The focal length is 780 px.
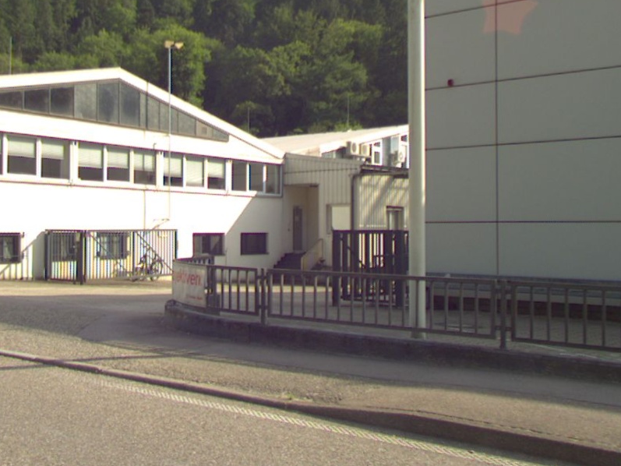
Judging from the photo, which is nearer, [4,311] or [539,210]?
[4,311]

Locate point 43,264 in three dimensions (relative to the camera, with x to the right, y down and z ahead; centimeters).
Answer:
(-808, 94, 2259)

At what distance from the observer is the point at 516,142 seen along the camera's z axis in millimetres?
15498

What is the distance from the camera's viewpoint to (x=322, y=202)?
107 feet

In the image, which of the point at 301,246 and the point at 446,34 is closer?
the point at 446,34

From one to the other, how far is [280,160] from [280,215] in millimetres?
2300

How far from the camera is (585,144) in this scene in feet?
48.8

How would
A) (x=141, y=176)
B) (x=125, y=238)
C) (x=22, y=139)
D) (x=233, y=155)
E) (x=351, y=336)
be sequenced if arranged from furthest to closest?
(x=233, y=155)
(x=141, y=176)
(x=125, y=238)
(x=22, y=139)
(x=351, y=336)

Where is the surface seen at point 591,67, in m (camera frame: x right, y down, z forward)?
(4.88, -2.88, 14.78)

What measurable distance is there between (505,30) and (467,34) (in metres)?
0.71

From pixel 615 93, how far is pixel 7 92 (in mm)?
15629

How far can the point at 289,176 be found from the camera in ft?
110

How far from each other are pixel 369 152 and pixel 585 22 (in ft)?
84.5

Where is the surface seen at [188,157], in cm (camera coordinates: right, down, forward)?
(-452, -272, 2843)

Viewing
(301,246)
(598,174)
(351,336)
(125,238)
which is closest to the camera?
(351,336)

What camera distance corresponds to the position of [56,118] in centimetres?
2305

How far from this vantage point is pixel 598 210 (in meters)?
14.8

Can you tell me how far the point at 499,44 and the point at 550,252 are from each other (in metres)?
3.95

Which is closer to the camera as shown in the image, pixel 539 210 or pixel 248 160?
pixel 539 210

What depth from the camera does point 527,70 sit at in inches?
605

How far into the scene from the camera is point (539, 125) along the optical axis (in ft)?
50.1

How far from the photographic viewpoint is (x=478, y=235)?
15866 mm

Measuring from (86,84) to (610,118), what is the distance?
51.4ft
